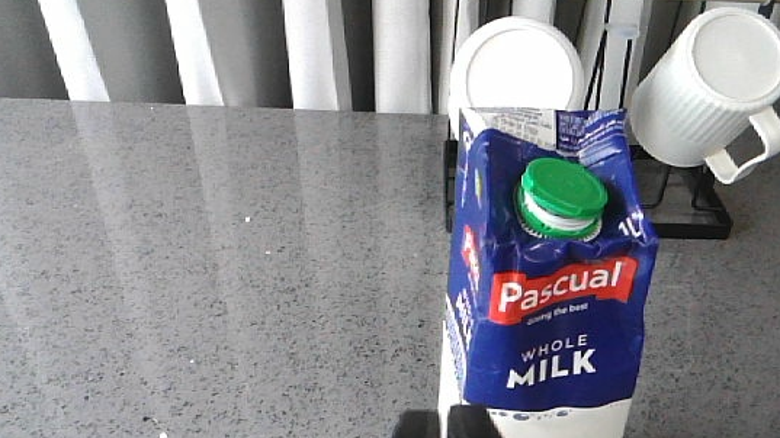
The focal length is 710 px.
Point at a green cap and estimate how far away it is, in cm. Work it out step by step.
Pixel: (561, 196)
Edges: (517, 194), (605, 201)
Apparent span = sqrt((605 - 517)^2 + (201 - 194)^2) = 88 px
True span ≈ 3.0 cm
Depth = focal length * true span / apparent span = 710 * 3.0 / 88 = 24.2 cm
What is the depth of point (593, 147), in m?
0.265
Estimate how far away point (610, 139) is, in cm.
26.3
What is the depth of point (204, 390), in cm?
42.2
